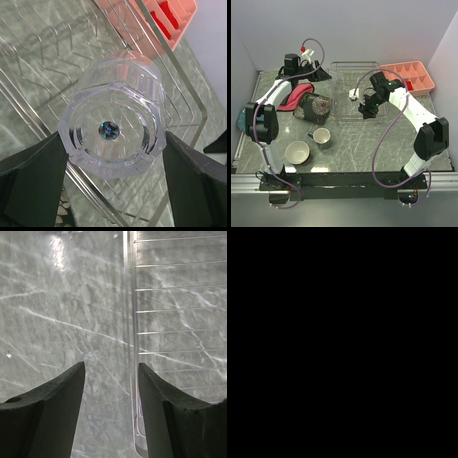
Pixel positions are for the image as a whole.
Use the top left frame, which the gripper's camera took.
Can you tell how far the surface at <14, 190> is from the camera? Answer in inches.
3.0in
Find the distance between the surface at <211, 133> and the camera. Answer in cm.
66.6cm
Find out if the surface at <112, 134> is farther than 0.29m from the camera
No
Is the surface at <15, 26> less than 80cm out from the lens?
Yes
